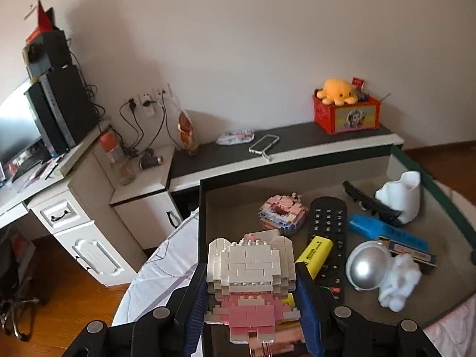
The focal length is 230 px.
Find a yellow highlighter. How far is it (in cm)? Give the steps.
Position in the image: (315, 253)
Endpoints: (304, 248), (325, 261)
Size in the image = sqrt((325 - 304)**2 + (261 - 248)**2) = 25 px
True size ~ 2.3 cm
Distance from the camera = focal length * true size / size in the image = 230 * 2.3 / 25 = 21.2 cm
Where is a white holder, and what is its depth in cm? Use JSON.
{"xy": [402, 196], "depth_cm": 21.4}
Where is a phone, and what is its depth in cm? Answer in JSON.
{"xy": [264, 143], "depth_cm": 106.9}
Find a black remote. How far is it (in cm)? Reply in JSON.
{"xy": [326, 233], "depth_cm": 23.3}
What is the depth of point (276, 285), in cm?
9.3
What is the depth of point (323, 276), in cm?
20.2
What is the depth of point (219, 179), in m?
0.280
